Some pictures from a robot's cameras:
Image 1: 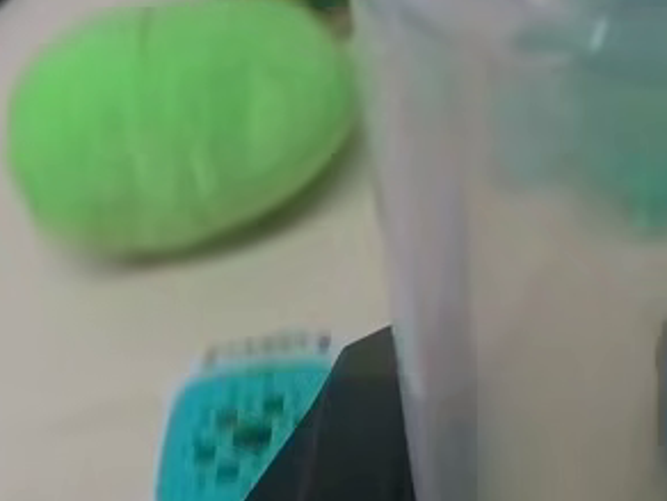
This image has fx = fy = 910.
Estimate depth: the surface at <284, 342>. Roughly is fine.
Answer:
0.20m from the camera.
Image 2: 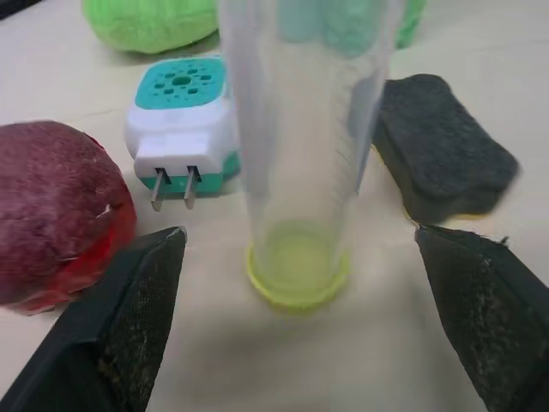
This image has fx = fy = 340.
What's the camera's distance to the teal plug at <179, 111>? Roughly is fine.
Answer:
Its depth is about 0.15m.
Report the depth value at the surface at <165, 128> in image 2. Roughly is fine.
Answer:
Estimated at 0.14m.
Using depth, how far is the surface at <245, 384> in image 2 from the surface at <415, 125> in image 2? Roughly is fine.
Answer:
Looks like 0.12m.
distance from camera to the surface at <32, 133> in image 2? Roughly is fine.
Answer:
It's 0.10m away.
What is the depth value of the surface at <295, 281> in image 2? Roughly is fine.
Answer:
Looks like 0.12m.
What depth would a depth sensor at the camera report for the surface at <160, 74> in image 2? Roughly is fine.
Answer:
Somewhere near 0.16m.
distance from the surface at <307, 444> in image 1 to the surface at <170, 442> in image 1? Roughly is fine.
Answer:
Roughly 0.12m.
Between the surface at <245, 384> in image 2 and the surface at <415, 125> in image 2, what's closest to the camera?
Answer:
The nearer one is the surface at <245, 384> in image 2.
